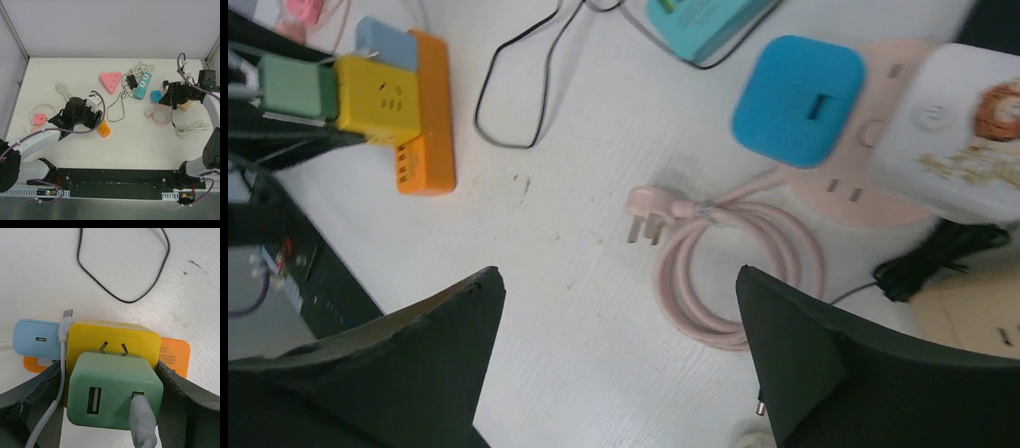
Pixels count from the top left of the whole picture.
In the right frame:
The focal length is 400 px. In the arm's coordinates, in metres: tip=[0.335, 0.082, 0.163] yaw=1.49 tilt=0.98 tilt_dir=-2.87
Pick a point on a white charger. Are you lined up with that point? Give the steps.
White charger: at (952, 122)
Where the gripper would land, going straight down: (720, 254)
Offset right in the image ≈ 0.111 m
Offset up in the image ≈ 0.058 m
Image right, in the arm's axes = (cos(yaw), sin(yaw)) = (cos(1.49), sin(1.49)) = (0.081, 0.997)
Image up, in the arm's axes = (-sin(yaw), cos(yaw)) = (-0.997, 0.081)
Move = offset right × image right + offset up × image up = 0.111 × (0.081, 0.997) + 0.058 × (-0.997, 0.081) = (-0.049, 0.115) m
Target = tip + move = (0.335, 0.082) + (-0.049, 0.115) = (0.286, 0.197) m
Length of the move = √((-0.049)² + 0.115²) = 0.125 m
Lined up (within 0.02 m)? 0.125 ≥ 0.02, so no
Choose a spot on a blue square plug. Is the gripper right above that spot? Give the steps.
Blue square plug: at (798, 97)
Where the gripper would land, going straight down: (720, 254)
Offset right in the image ≈ 0.054 m
Offset up in the image ≈ 0.089 m
Image right, in the arm's axes = (cos(yaw), sin(yaw)) = (cos(1.49), sin(1.49)) = (0.081, 0.997)
Image up, in the arm's axes = (-sin(yaw), cos(yaw)) = (-0.997, 0.081)
Move = offset right × image right + offset up × image up = 0.054 × (0.081, 0.997) + 0.089 × (-0.997, 0.081) = (-0.084, 0.061) m
Target = tip + move = (0.335, 0.082) + (-0.084, 0.061) = (0.251, 0.143) m
Length of the move = √((-0.084)² + 0.061²) = 0.104 m
Lined up (within 0.02 m)? 0.104 ≥ 0.02, so no
